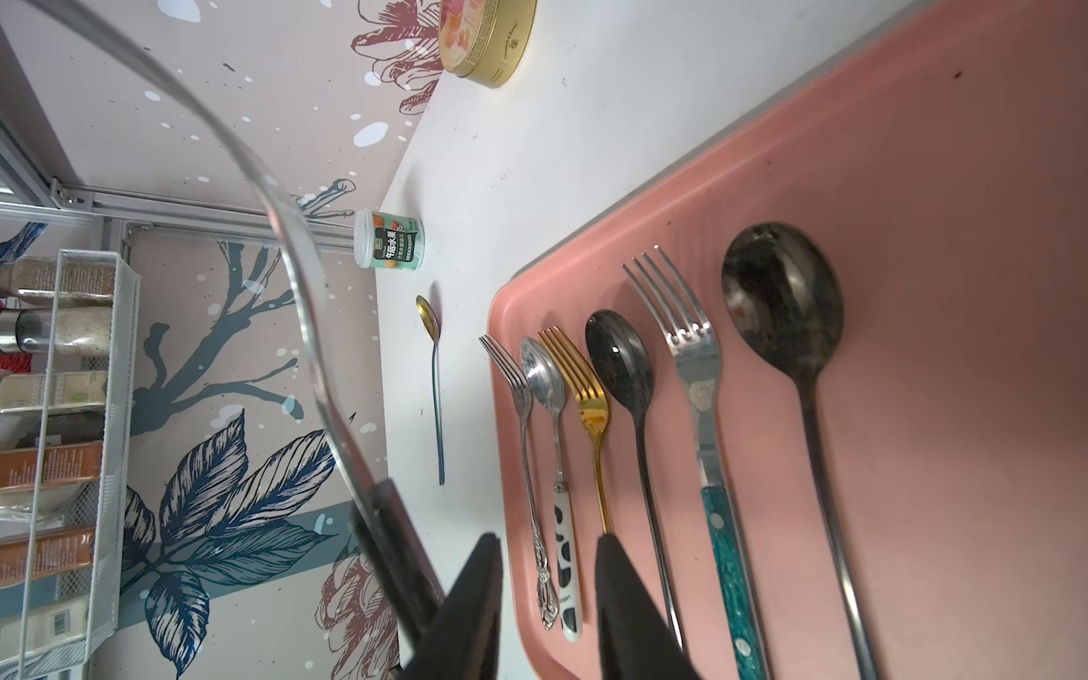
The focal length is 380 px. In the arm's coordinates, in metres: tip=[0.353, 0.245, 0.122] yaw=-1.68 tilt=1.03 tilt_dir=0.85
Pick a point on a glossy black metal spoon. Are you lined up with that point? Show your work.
Glossy black metal spoon: at (780, 284)
Spot straight below the gripper: (546, 554)
Error right in the image ≈ 0.018 m
Error up in the image ≈ 0.070 m
Image right, in the arm's axes = (cos(yaw), sin(yaw)) = (cos(-1.68), sin(-1.68)) = (-0.109, -0.994)
Image up, in the arm's axes = (-sin(yaw), cos(yaw)) = (0.994, -0.109)
Move = error right × image right + error up × image up = 0.018 × (-0.109, -0.994) + 0.070 × (0.994, -0.109) = (0.068, -0.026) m
Target = tip + move = (0.353, 0.245) + (0.068, -0.026) = (0.421, 0.219) m
Length of the move = √(0.068² + (-0.026)²) = 0.073 m
Lined up (within 0.02 m)? 0.073 ≥ 0.02, so no
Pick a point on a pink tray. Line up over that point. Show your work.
Pink tray: at (923, 159)
Spot straight below the gripper: (546, 554)
Error right in the image ≈ 0.053 m
Error up in the image ≈ 0.105 m
Image right, in the arm's axes = (cos(yaw), sin(yaw)) = (cos(-1.68), sin(-1.68)) = (-0.109, -0.994)
Image up, in the arm's axes = (-sin(yaw), cos(yaw)) = (0.994, -0.109)
Move = error right × image right + error up × image up = 0.053 × (-0.109, -0.994) + 0.105 × (0.994, -0.109) = (0.099, -0.064) m
Target = tip + move = (0.353, 0.245) + (0.099, -0.064) = (0.452, 0.181) m
Length of the move = √(0.099² + (-0.064)²) = 0.118 m
Lined up already (within 0.02 m)? 0.118 ≥ 0.02, so no
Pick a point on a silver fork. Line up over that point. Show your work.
Silver fork: at (485, 338)
Spot straight below the gripper: (546, 554)
Error right in the image ≈ -0.193 m
Error up in the image ≈ 0.059 m
Image right, in the arm's axes = (cos(yaw), sin(yaw)) = (cos(-1.68), sin(-1.68)) = (-0.109, -0.994)
Image up, in the arm's axes = (-sin(yaw), cos(yaw)) = (0.994, -0.109)
Move = error right × image right + error up × image up = -0.193 × (-0.109, -0.994) + 0.059 × (0.994, -0.109) = (0.080, 0.185) m
Target = tip + move = (0.353, 0.245) + (0.080, 0.185) = (0.433, 0.430) m
Length of the move = √(0.080² + 0.185²) = 0.202 m
Lined up already (within 0.02 m)? 0.202 ≥ 0.02, so no
